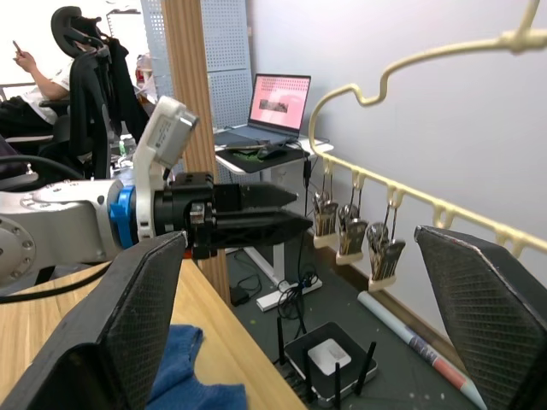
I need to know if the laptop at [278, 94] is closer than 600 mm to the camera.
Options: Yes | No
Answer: No
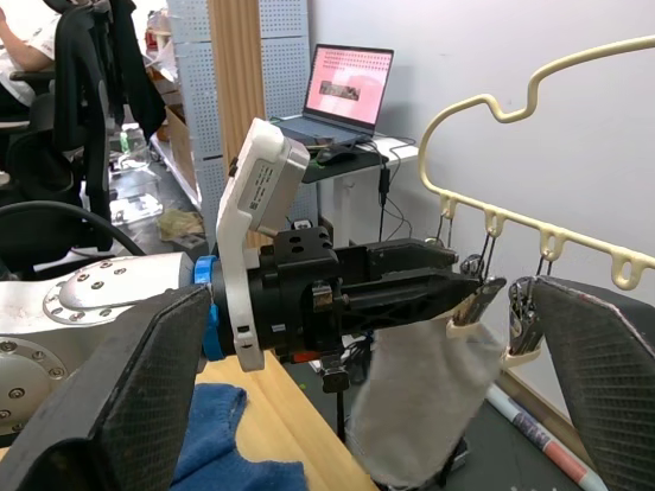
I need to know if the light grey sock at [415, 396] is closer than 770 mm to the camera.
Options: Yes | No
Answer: Yes
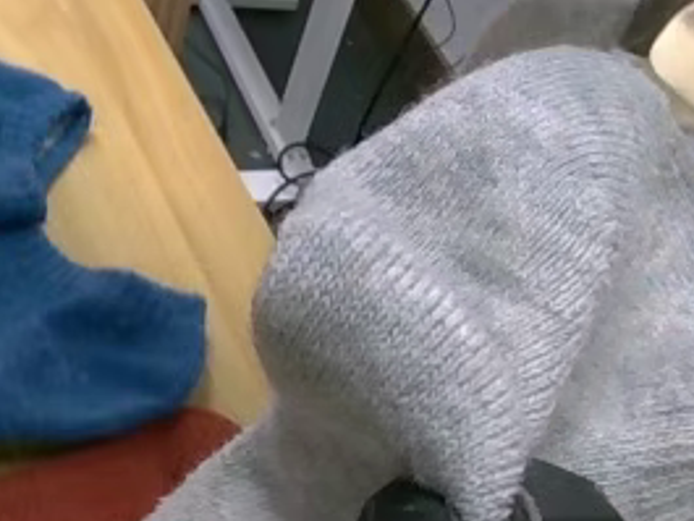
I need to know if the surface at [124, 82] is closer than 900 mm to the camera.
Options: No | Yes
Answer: Yes
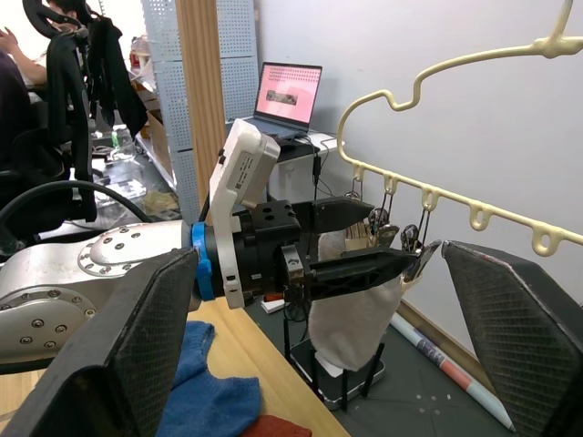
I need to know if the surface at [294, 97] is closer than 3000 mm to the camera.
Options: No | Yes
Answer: Yes
